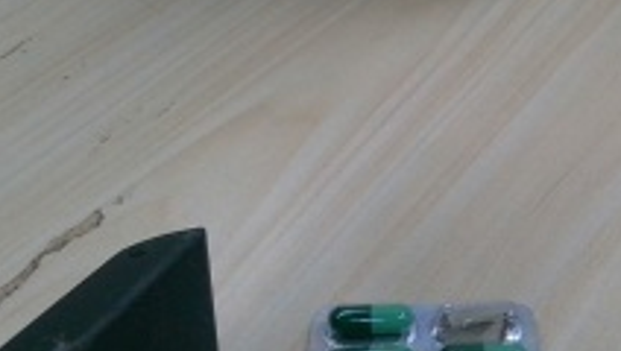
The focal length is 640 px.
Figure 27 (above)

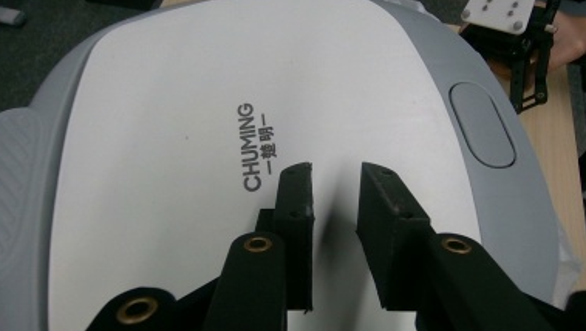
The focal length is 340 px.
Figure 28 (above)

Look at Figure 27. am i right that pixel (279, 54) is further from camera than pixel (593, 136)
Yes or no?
yes

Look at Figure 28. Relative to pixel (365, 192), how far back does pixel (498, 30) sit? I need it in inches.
roughly 8.5 in

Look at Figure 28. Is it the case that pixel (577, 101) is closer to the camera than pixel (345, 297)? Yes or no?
no

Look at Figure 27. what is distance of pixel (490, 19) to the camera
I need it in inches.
roughly 9.0 in

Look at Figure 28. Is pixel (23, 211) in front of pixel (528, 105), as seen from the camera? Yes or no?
yes

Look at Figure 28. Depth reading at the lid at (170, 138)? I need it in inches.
roughly 5.4 in

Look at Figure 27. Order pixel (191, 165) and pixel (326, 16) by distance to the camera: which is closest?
pixel (191, 165)

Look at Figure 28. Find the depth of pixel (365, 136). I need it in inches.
roughly 5.2 in

